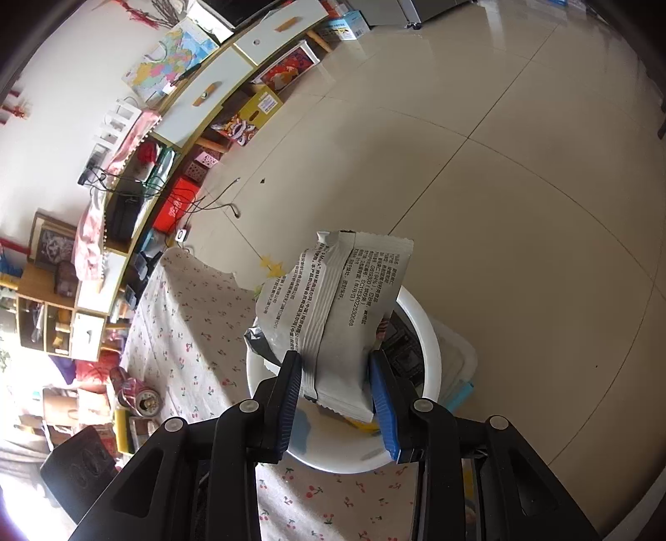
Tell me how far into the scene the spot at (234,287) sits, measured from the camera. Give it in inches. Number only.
20.1

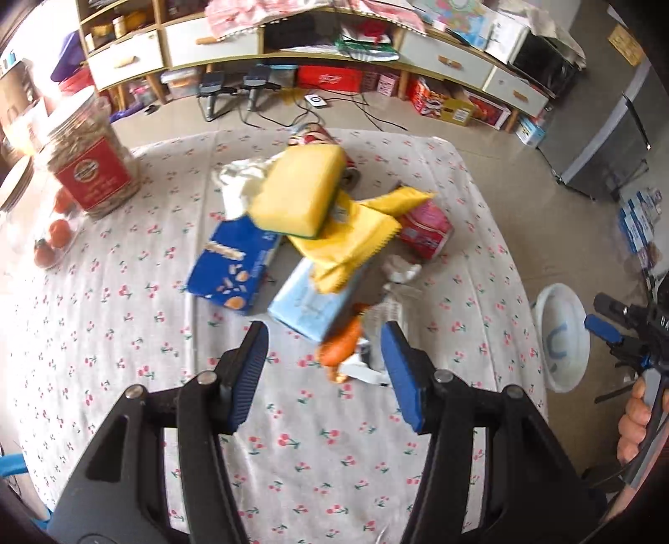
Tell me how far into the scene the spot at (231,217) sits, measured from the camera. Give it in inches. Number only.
8.2

